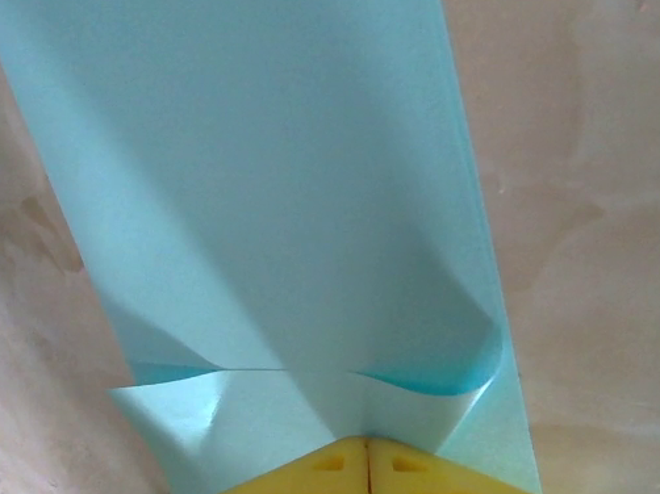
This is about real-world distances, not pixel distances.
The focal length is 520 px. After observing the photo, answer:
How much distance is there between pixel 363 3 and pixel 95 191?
0.078 m

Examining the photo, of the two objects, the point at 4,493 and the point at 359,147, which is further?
the point at 4,493

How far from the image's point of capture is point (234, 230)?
3.70 inches

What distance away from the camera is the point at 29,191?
0.136m

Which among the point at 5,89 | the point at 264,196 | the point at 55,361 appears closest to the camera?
the point at 264,196

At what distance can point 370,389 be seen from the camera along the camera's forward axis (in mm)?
85

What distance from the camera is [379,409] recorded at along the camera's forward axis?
0.280 feet

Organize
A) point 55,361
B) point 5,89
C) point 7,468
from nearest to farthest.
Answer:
point 5,89 < point 55,361 < point 7,468

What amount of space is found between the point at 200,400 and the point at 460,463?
0.063 m

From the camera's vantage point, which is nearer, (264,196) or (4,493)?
(264,196)

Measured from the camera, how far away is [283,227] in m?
0.087

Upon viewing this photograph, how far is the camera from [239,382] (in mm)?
107

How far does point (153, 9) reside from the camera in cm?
9.0

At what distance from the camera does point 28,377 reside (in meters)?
0.178

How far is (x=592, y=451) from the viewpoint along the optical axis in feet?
0.216

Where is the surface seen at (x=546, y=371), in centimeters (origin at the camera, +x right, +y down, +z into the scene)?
(2.9, 1.7, 6.7)

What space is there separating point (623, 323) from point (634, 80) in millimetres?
28

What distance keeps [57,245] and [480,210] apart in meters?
0.113

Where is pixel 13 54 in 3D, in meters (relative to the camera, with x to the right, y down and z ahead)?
(-0.069, -0.042, 0.120)

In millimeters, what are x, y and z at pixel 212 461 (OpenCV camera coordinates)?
(-28, 52, 124)

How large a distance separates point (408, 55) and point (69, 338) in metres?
0.129

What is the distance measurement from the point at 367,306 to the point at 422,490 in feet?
0.091

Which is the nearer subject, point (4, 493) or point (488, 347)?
point (488, 347)
